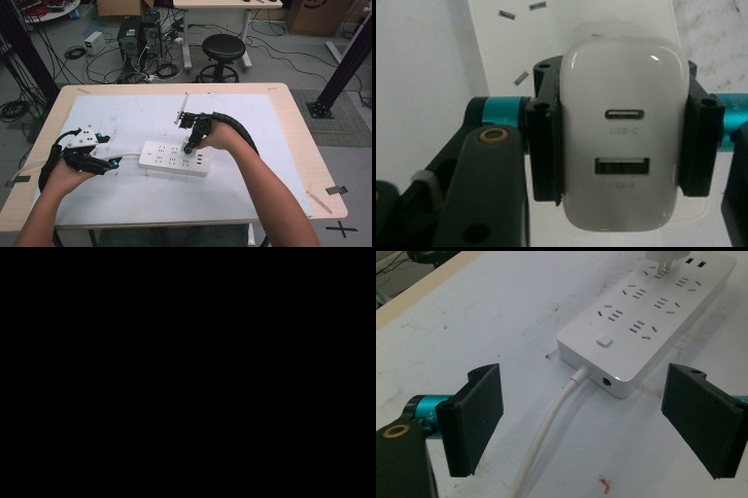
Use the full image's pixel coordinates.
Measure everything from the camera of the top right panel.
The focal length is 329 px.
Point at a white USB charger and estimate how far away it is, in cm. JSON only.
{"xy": [620, 71], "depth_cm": 8.7}
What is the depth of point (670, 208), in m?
0.097
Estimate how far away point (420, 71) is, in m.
0.182
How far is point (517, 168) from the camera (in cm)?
6.6
